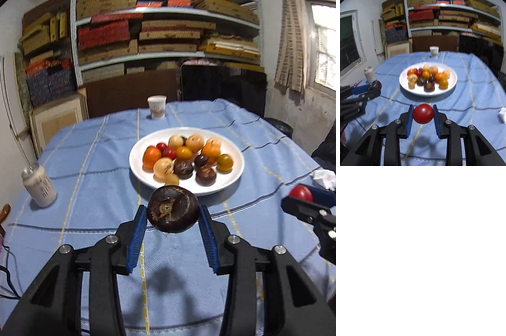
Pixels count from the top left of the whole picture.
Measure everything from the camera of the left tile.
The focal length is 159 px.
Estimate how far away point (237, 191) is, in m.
0.301
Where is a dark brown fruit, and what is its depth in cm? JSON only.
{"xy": [173, 213], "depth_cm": 10.9}
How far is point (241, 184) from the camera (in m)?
0.314
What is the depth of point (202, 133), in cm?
43.7
